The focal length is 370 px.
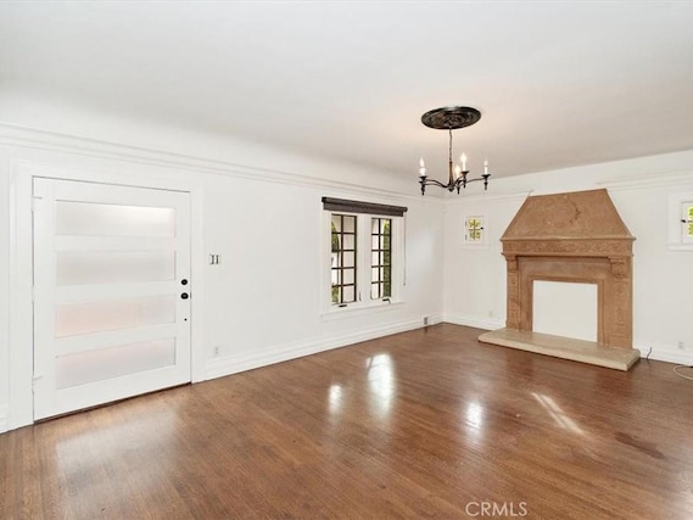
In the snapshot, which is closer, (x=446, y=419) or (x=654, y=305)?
(x=446, y=419)

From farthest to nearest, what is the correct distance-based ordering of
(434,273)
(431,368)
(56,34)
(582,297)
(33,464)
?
1. (434,273)
2. (582,297)
3. (431,368)
4. (33,464)
5. (56,34)

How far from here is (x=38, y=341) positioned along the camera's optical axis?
3293 millimetres

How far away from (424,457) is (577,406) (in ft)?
5.78

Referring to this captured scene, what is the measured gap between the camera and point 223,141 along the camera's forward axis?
13.8 feet

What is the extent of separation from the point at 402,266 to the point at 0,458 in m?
5.16

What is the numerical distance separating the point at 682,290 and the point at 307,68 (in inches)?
206

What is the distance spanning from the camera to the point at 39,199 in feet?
10.8

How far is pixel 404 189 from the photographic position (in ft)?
20.7

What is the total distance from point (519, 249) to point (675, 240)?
192 centimetres

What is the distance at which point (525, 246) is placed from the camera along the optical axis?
5797mm

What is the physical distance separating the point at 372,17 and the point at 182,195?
287cm

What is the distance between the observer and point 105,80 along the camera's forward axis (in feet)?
9.19

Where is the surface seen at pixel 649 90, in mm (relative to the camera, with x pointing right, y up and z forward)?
(2372, 1323, 2803)

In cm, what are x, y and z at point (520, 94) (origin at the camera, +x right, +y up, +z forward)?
(139, 132, 289)

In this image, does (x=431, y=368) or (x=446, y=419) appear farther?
(x=431, y=368)

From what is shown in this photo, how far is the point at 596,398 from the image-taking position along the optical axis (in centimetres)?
348

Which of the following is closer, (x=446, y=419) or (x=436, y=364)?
(x=446, y=419)

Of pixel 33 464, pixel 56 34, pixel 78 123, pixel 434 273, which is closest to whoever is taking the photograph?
pixel 56 34

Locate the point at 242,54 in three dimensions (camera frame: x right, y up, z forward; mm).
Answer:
(-648, 1298, 2372)

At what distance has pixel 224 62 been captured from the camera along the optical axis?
8.17 feet

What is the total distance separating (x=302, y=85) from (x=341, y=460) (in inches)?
107

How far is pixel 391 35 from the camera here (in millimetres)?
2133
